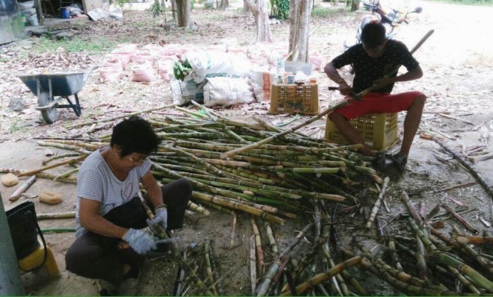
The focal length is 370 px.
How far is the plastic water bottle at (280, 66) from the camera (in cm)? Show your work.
Endpoints: (280, 57), (280, 74)
Real size ~ 29.8 cm
Apparent size = 74 - 57 = 17 px
Depth = focal length * real size / apparent size = 370 * 29.8 / 17 = 648.6 cm
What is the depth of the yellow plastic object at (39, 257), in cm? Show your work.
Endpoints: (17, 262), (56, 262)
Real size ~ 26.8 cm
Apparent size = 56 - 17 = 39 px
Depth = focal length * real size / apparent size = 370 * 26.8 / 39 = 254.3 cm
